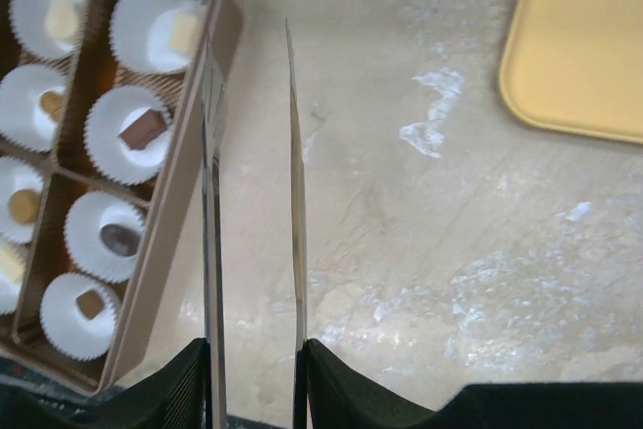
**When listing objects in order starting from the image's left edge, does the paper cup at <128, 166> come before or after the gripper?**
Before.

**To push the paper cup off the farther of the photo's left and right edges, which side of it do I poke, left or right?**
Left.

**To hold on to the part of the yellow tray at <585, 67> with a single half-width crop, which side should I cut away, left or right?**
Left.

